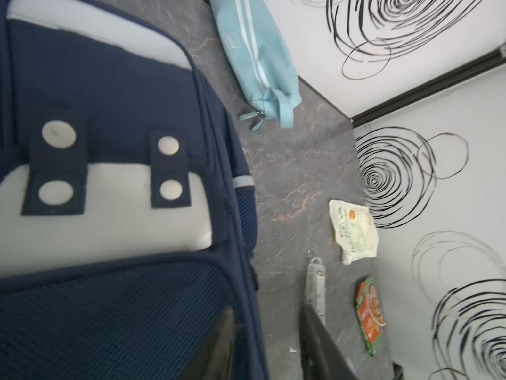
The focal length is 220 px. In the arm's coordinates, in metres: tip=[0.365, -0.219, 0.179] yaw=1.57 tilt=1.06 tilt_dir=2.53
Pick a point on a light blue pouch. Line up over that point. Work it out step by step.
Light blue pouch: pixel (251, 39)
Spot straight below the gripper: (137, 292)
Error right in the image ≈ 0.094 m
Error up in the image ≈ 0.352 m
Image right, in the arm's axes = (cos(yaw), sin(yaw)) = (cos(1.57), sin(1.57)) = (0.001, 1.000)
Image up, in the arm's axes = (-sin(yaw), cos(yaw)) = (-1.000, 0.001)
Move = error right × image right + error up × image up = 0.094 × (0.001, 1.000) + 0.352 × (-1.000, 0.001) = (-0.352, 0.094) m
Goal = tip + move = (0.365, -0.219) + (-0.352, 0.094) = (0.013, -0.125) m
Distance to move = √((-0.352)² + 0.094²) = 0.364 m
Lined up before moving (within 0.02 m)? 0.364 ≥ 0.02, so no
